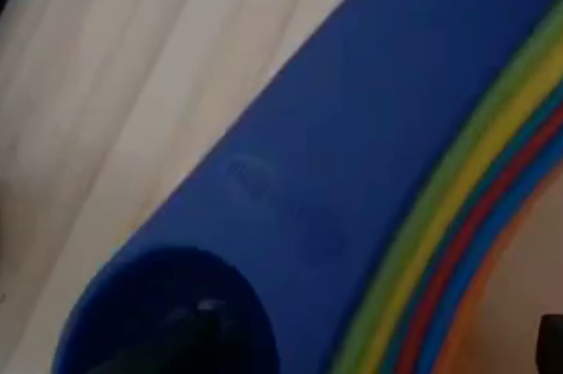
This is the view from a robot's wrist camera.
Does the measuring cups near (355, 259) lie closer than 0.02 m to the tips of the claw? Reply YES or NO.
NO
